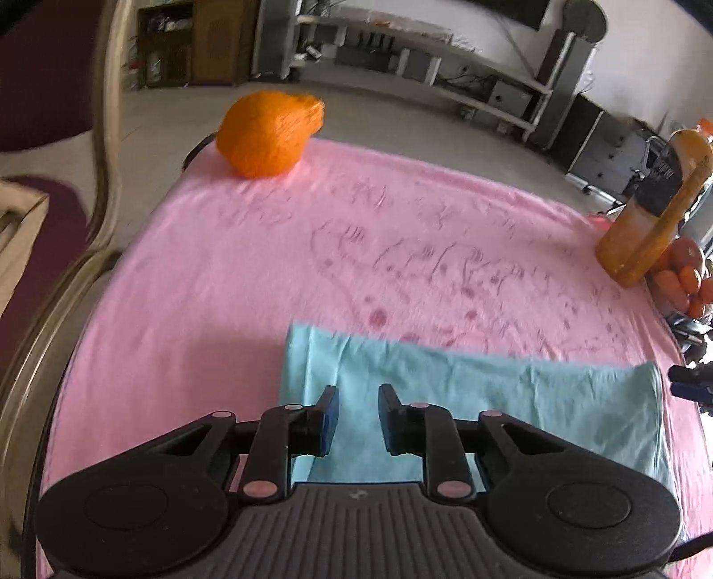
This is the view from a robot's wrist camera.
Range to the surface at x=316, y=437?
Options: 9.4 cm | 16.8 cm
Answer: 9.4 cm
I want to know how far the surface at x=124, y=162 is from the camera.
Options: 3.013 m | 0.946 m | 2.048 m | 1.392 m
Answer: 0.946 m
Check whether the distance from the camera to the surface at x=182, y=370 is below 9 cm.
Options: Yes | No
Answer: No
